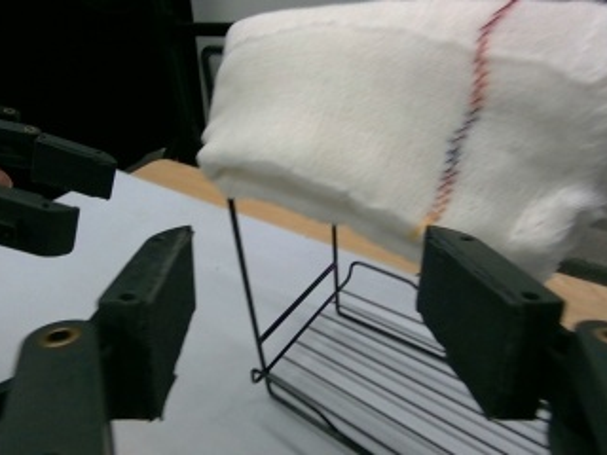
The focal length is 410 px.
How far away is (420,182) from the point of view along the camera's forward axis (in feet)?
0.436

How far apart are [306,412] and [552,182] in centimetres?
26.1

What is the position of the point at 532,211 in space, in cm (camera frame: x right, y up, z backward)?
(6.4, 0.5, -12.1)

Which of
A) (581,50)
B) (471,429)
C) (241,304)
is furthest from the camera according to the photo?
(241,304)

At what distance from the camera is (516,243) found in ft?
0.366

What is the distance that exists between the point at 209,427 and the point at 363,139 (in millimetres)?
267

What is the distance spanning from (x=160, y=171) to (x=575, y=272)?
48.88 inches

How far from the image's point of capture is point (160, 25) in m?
1.416

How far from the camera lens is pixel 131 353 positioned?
0.067 m

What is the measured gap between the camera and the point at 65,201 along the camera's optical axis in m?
0.615

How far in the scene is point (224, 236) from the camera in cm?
51.4

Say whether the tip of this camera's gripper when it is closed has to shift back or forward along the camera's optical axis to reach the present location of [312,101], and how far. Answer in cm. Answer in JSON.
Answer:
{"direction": "forward", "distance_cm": 3.3}

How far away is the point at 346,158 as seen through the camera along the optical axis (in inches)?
5.49

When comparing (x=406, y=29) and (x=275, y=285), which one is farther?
(x=275, y=285)

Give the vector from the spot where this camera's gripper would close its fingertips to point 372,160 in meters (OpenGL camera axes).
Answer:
(0.023, 0.029, -0.025)

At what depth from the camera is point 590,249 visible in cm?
138.0

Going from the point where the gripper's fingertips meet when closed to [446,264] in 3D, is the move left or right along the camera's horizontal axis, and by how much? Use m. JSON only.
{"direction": "right", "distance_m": 0.031}

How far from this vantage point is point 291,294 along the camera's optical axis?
42.3cm

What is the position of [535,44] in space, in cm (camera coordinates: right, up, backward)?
(6.2, 4.9, -11.4)

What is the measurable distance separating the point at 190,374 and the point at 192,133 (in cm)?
146.5

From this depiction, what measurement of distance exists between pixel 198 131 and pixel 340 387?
1.528m

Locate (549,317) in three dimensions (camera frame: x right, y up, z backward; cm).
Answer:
(4.1, -1.5, -7.2)

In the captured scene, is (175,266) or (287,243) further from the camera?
(287,243)

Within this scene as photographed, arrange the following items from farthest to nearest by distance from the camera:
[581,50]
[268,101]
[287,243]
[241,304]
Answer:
1. [287,243]
2. [241,304]
3. [268,101]
4. [581,50]

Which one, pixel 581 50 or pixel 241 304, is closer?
pixel 581 50

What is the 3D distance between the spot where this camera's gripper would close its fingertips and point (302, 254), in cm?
36.0

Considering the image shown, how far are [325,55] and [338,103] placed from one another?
0.018 meters
